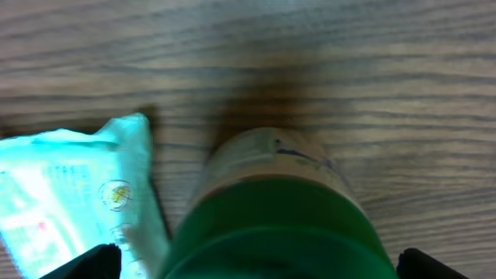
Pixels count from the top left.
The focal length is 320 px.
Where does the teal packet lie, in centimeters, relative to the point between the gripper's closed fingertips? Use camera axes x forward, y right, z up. (3.2, -7.9, 2.2)
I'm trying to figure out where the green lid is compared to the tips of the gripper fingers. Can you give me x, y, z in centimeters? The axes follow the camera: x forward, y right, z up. (-2.6, 0.4, 1.0)
